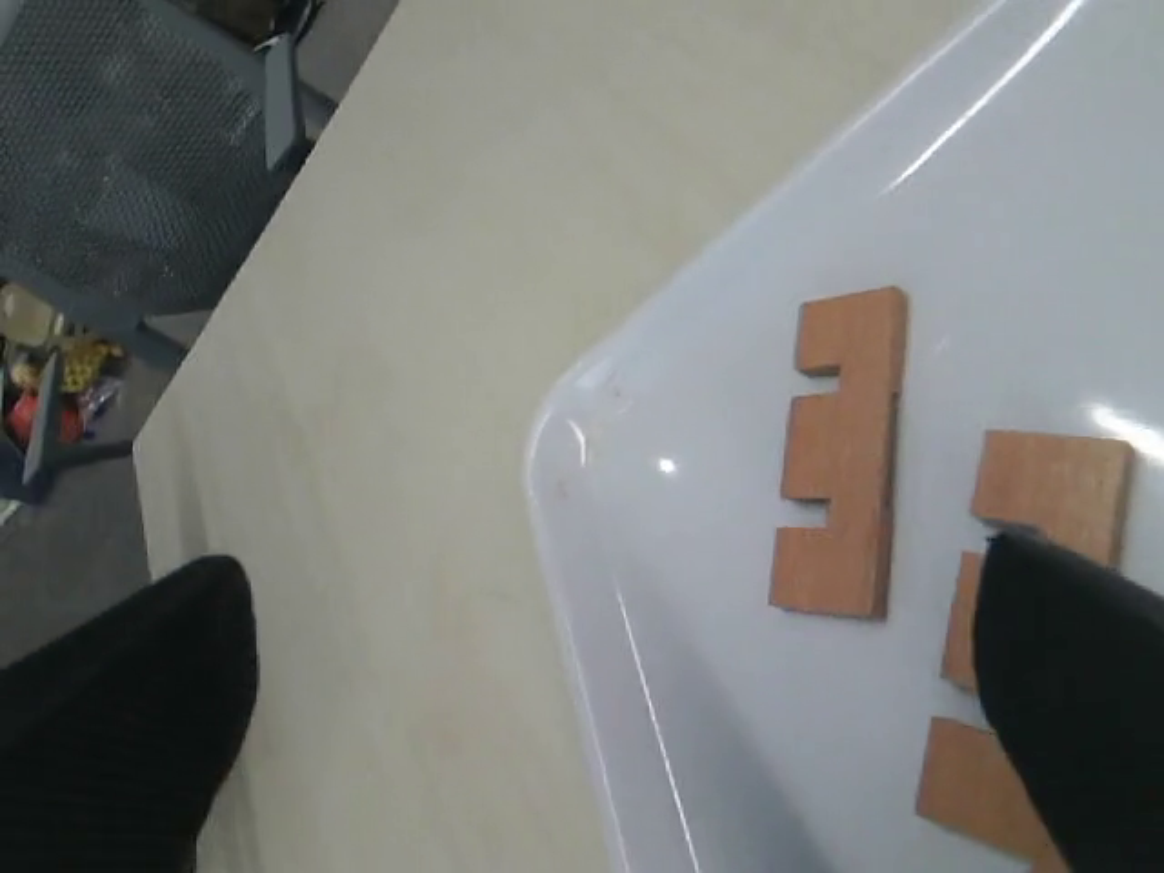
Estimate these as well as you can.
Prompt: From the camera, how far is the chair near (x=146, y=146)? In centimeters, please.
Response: ~89.9 centimeters

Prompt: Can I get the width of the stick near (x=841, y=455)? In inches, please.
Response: ~1.0 inches

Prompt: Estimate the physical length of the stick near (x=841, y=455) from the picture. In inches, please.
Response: ~3.0 inches

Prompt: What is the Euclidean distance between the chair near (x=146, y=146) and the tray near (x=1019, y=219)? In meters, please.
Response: ~0.903 meters

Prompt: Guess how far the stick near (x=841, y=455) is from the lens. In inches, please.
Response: ~8.0 inches

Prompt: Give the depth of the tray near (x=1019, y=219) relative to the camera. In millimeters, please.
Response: ~197 millimeters

